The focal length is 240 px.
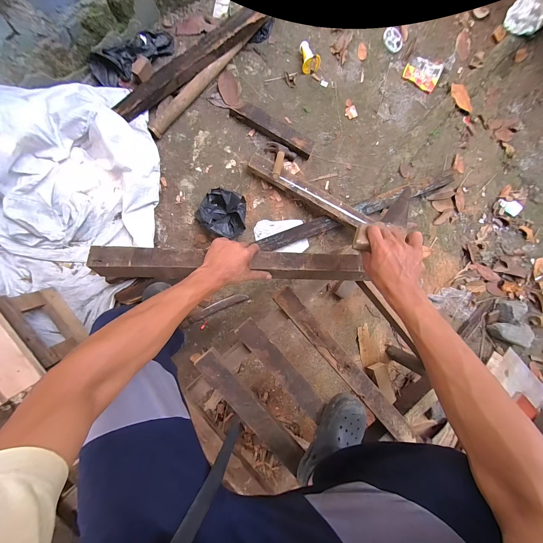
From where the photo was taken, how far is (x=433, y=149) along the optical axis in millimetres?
1013

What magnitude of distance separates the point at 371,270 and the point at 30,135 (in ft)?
3.37

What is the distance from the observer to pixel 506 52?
1.03 meters

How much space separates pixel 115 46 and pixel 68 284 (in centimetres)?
86.8

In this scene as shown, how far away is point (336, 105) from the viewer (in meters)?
0.98

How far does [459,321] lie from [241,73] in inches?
55.55

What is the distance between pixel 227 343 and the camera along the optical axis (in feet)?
3.13

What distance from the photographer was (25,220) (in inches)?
29.82

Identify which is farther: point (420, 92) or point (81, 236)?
point (420, 92)

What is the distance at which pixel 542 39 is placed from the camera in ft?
3.38

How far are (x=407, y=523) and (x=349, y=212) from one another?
0.82m

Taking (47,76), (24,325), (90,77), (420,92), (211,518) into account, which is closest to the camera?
(211,518)

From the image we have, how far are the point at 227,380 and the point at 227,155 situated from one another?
2.661 ft

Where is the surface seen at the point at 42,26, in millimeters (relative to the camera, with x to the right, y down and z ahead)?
(-693, -741, 716)

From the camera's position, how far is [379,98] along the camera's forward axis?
1006mm

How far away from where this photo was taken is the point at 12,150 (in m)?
0.70

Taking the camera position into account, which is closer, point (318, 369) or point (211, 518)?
point (211, 518)

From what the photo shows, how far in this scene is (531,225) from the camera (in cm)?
106.1

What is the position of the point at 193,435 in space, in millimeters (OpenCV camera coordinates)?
(-132, 277, 399)

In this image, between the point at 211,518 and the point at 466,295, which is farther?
the point at 466,295

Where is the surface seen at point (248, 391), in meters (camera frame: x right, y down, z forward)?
(-0.065, 0.334, 0.656)

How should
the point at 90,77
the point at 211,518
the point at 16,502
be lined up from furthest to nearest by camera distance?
the point at 90,77 → the point at 211,518 → the point at 16,502

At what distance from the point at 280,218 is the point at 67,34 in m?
0.91
